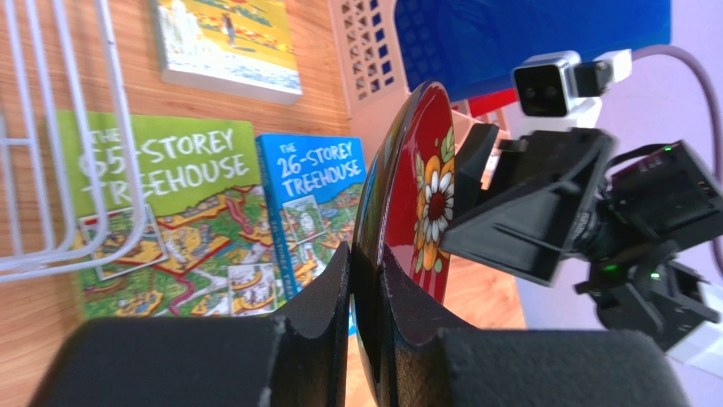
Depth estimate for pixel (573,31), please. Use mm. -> 347 mm
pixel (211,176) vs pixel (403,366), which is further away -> Pixel (211,176)
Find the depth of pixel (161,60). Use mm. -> 282 mm
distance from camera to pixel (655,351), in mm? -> 33 mm
